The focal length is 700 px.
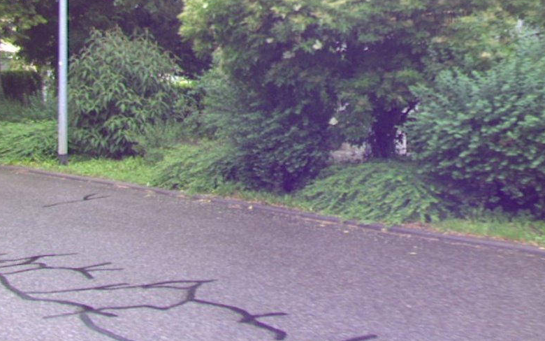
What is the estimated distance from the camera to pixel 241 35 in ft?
29.2

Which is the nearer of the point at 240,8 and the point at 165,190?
the point at 240,8

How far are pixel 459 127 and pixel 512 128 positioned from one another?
1.88 feet

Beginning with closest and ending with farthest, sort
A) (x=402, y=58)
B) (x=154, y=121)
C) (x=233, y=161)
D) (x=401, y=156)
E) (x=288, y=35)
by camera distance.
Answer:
(x=288, y=35) → (x=402, y=58) → (x=401, y=156) → (x=233, y=161) → (x=154, y=121)

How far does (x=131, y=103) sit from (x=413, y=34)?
7.55 metres

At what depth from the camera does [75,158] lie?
50.6ft

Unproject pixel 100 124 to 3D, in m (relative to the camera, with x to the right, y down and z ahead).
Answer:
(-3.60, -0.96, 15.00)

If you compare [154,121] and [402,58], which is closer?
[402,58]

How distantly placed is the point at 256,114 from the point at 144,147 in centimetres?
487

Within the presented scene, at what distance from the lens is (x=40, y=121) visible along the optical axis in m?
17.3

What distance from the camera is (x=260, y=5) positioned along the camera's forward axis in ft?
27.5

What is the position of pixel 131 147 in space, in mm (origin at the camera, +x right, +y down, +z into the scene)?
(-2892, -488, 14743)

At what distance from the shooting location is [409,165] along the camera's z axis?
8862 mm

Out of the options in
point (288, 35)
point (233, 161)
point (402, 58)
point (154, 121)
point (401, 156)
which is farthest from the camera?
point (154, 121)

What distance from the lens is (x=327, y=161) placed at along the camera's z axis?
376 inches

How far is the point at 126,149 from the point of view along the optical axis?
14.8 meters

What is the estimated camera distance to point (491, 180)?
7.73 meters

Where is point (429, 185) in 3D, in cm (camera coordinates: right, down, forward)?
(186, 17, 819)

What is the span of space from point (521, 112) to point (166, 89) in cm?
952

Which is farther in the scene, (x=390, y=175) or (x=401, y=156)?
(x=401, y=156)

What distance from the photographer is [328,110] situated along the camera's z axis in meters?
9.81

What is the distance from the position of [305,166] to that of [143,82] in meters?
6.25

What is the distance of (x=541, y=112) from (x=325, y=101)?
3292mm
